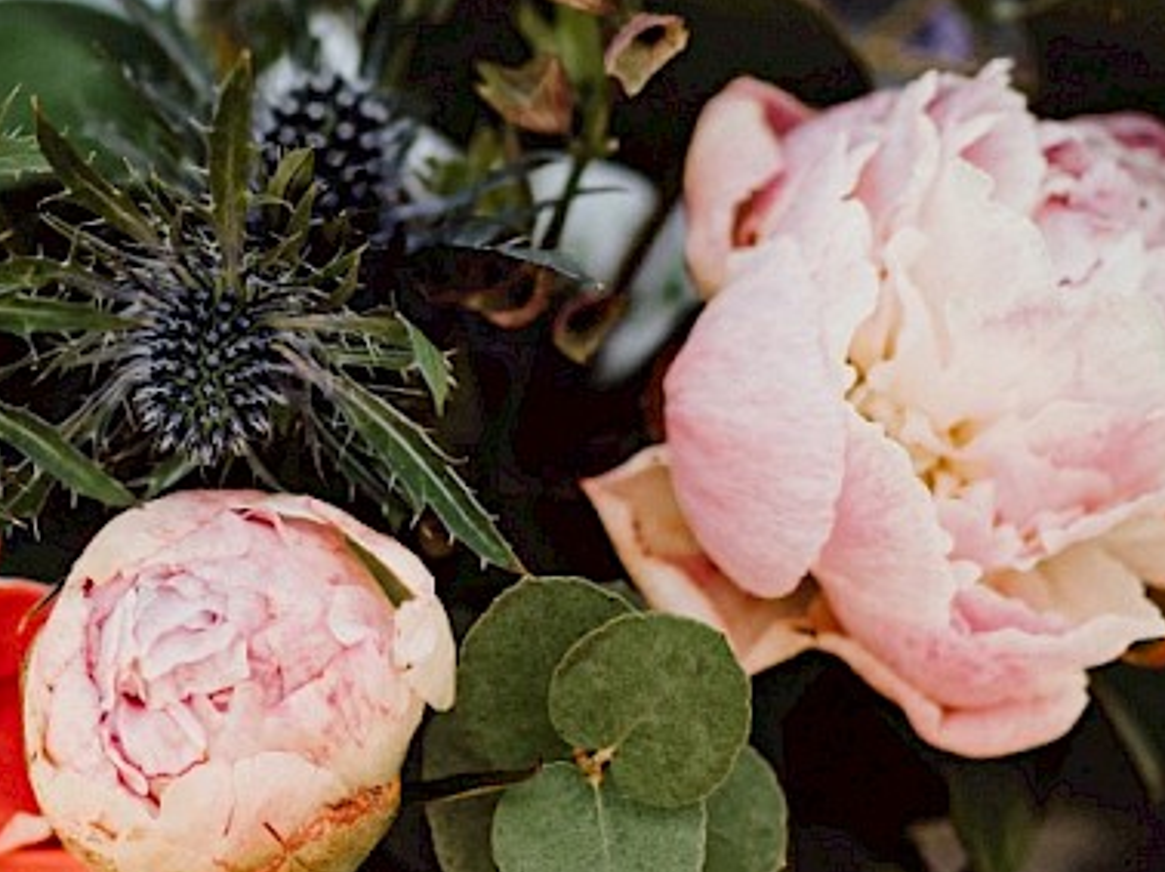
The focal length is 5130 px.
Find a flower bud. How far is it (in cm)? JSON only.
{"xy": [232, 697], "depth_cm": 41.3}
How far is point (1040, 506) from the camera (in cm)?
44.1
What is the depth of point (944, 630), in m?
0.44
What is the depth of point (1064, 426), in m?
0.44
